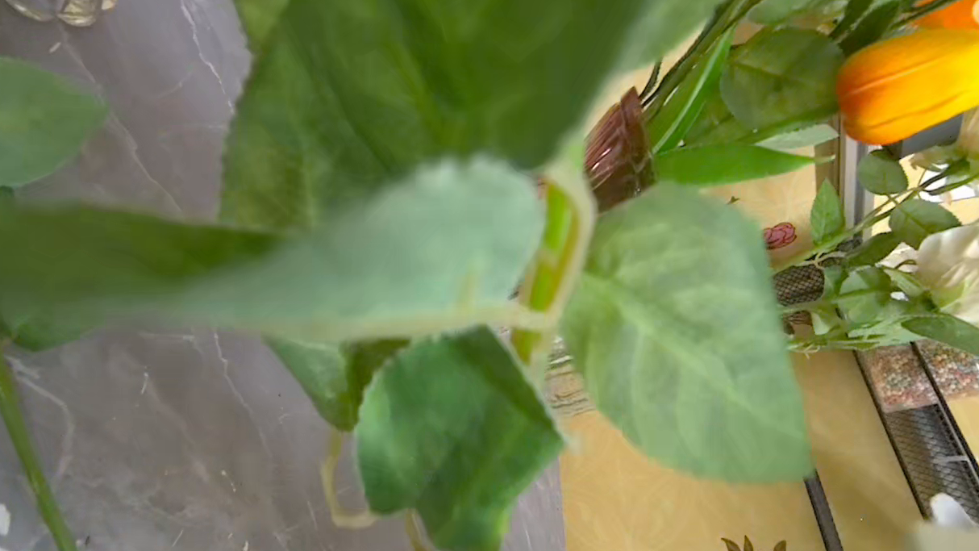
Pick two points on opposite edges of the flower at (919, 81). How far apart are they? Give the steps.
Real size ≈ 3.2 cm
Edge pixels: (902, 36), (936, 123)
Apparent size = √((936 − 902)² + (123 − 36)²) = 93 px
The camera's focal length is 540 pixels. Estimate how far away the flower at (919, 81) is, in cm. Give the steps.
Distance = focal length × real size / apparent size = 540 × 3.2 / 93 = 18.6 cm
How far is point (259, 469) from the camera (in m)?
0.282
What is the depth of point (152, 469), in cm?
23.2
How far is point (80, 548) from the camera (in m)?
0.201
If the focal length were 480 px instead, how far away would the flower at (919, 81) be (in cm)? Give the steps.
Distance = focal length × real size / apparent size = 480 × 3.2 / 93 = 16.5 cm
